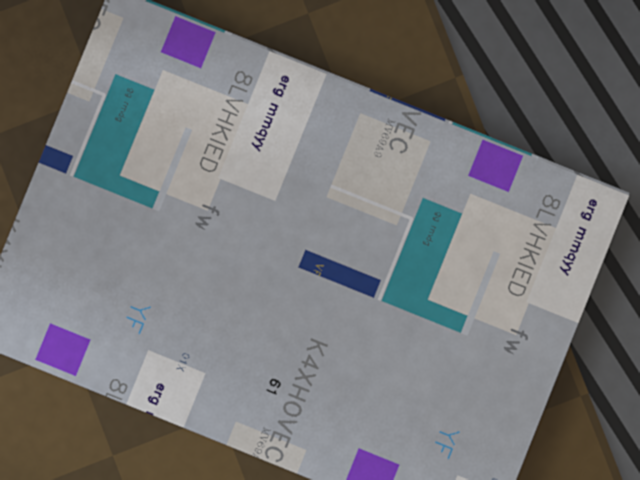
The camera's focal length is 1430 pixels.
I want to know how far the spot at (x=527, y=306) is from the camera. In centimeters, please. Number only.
46.9
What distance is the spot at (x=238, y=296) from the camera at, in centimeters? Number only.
47.0
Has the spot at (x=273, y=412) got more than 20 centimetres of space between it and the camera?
yes
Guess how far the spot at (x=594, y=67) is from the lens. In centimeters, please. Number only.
50.0
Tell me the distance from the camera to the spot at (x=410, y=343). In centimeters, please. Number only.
46.9
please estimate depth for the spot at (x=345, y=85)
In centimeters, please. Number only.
47.1
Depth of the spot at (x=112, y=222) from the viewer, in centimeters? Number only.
47.0
